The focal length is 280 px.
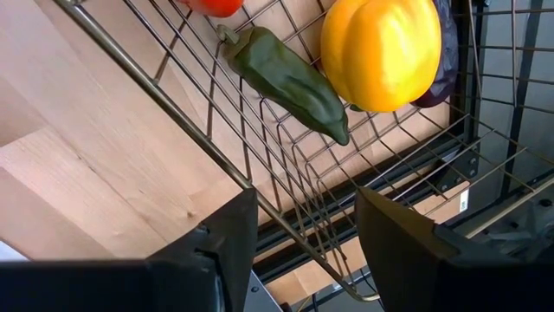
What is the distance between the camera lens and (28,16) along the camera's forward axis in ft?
0.552

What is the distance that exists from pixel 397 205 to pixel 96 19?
0.677ft

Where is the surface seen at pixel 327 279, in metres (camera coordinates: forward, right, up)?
(0.395, 0.074, -0.173)

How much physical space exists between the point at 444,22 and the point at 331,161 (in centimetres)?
15.4

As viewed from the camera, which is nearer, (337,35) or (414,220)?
(414,220)

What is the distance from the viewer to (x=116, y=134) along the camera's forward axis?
21.7 centimetres

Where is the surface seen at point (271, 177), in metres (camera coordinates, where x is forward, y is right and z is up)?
(0.282, -0.004, -0.021)

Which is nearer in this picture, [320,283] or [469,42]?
[469,42]

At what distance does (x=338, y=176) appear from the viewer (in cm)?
31.0

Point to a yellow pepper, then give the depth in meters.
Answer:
(380, 52), 0.176 meters

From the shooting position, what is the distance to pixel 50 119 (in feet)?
0.650

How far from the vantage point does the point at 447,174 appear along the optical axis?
336 mm

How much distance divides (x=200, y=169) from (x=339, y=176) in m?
0.150

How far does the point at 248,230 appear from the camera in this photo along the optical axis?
86 mm

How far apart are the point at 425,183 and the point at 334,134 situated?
19.3cm

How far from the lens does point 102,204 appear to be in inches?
9.49

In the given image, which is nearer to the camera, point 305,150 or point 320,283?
point 305,150

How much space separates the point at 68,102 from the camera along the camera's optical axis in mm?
196

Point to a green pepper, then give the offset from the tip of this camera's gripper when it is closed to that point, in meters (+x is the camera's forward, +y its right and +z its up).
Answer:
(290, 82), offset (0.092, 0.001, 0.071)
